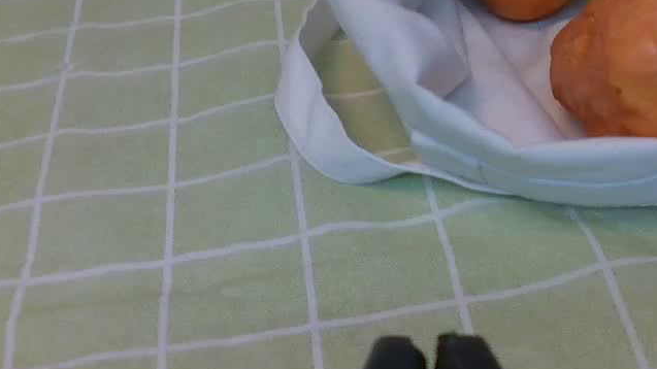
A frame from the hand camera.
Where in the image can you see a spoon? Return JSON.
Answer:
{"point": null}
For this image, determine the depth of the spot at (96, 362). [metres] Return JSON.
Answer:
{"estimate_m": 0.30}
